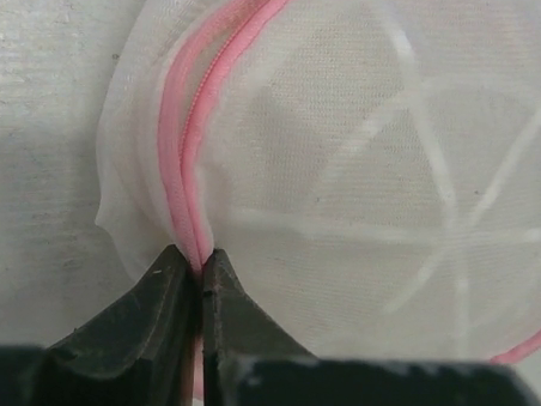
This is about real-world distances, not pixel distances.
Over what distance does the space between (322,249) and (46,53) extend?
0.10 meters

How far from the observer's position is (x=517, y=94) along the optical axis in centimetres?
16.1

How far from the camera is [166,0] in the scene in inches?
5.60

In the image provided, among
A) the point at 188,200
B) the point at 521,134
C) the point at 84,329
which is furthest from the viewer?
the point at 521,134

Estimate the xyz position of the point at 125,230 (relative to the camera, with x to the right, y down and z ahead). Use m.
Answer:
(-0.042, 0.008, 0.146)

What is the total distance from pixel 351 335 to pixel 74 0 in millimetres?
130

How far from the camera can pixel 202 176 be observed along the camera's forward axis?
138 millimetres

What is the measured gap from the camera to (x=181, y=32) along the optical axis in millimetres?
141

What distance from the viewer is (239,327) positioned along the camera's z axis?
0.286ft

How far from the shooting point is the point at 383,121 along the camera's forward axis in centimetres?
14.7

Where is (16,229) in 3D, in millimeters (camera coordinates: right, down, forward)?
(-76, 8, 147)

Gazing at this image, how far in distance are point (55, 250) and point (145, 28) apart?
7.2 centimetres

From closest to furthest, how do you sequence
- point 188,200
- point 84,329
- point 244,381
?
point 244,381 → point 84,329 → point 188,200

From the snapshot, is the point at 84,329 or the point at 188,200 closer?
the point at 84,329

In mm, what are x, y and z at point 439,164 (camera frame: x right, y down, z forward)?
(48, -11, 154)

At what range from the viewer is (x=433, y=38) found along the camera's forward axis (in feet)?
0.49

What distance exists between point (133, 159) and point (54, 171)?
31mm

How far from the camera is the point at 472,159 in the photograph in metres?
0.16

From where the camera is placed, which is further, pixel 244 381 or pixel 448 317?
pixel 448 317

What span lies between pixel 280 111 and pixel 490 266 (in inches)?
3.26

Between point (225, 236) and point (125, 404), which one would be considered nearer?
point (125, 404)

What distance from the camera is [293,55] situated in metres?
0.14

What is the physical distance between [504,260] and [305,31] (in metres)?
0.09
